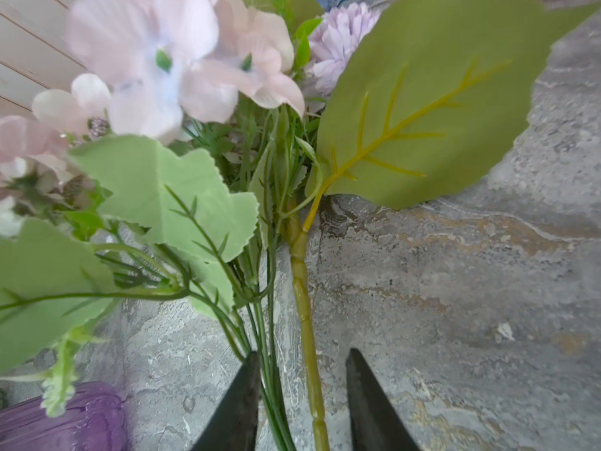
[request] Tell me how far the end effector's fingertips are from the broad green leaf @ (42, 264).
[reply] About 8.6 centimeters
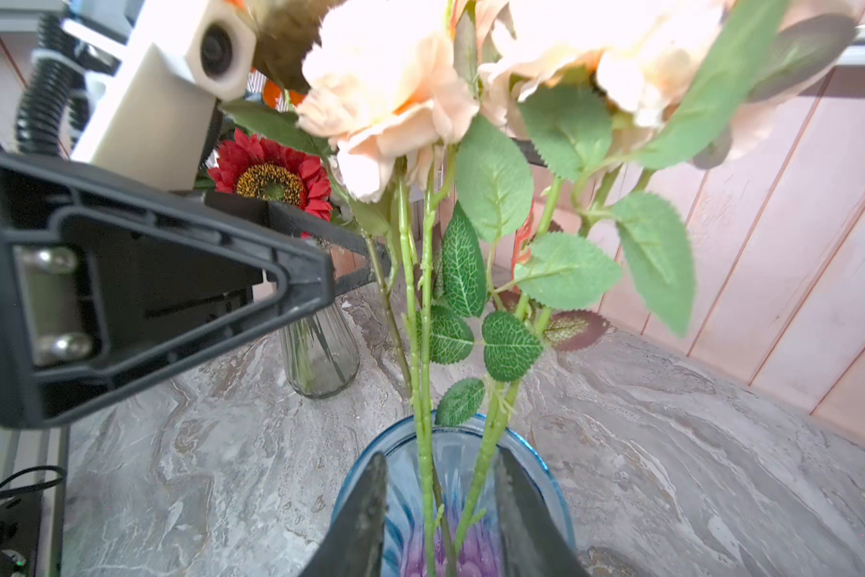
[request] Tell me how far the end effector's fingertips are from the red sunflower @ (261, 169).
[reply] About 27.2 centimeters
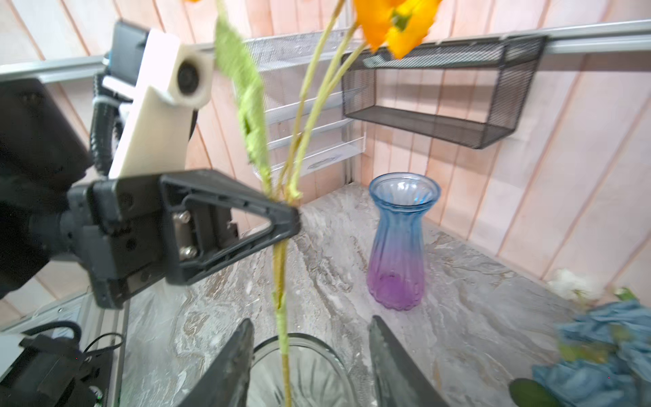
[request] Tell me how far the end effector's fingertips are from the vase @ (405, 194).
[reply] About 32.6 centimeters
